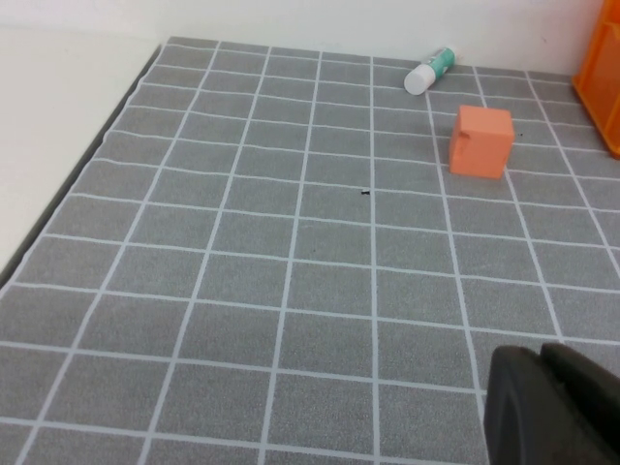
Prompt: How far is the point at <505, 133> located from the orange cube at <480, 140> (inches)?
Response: 0.7 inches

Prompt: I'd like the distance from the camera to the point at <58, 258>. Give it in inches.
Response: 13.7 inches

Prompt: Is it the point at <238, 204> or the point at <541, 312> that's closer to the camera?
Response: The point at <541, 312>

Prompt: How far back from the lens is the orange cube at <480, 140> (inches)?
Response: 16.4 inches

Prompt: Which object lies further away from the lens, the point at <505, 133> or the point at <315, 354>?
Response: The point at <505, 133>

